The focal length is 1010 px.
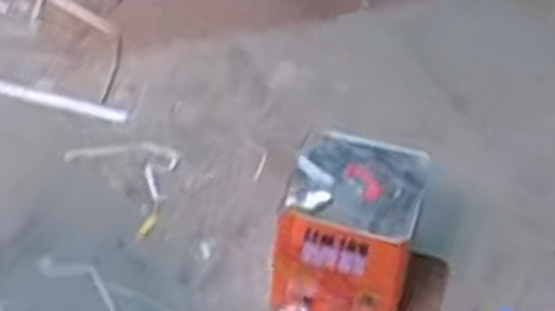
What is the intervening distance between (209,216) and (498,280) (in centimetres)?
57.2

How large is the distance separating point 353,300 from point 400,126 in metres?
0.702

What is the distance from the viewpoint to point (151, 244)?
1.932m

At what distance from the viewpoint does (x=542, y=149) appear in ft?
7.612

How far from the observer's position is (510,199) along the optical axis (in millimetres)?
2113

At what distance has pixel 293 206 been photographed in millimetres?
1709

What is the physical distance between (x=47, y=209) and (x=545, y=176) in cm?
106.0

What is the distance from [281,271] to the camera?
70.74 inches

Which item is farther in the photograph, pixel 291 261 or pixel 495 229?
pixel 495 229

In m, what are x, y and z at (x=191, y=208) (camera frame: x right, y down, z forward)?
(-0.171, 0.105, 2.010)

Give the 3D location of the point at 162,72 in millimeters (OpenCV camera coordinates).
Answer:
(-253, -183, 2235)

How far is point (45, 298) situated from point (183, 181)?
0.405 meters

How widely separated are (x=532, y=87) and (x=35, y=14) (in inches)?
46.87

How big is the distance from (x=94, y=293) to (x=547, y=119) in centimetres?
119.4

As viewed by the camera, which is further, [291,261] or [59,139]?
[59,139]

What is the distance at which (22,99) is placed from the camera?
223.5cm

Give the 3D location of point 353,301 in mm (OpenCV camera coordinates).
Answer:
(137, 264, 1828)

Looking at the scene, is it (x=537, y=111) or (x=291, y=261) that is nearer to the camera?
(x=291, y=261)

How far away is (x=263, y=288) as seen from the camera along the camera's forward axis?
182.5 cm

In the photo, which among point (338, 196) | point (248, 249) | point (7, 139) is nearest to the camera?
point (338, 196)

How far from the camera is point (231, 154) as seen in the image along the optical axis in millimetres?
2105

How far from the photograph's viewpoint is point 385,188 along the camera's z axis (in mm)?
1733

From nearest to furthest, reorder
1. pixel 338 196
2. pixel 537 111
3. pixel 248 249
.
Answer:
pixel 338 196, pixel 248 249, pixel 537 111
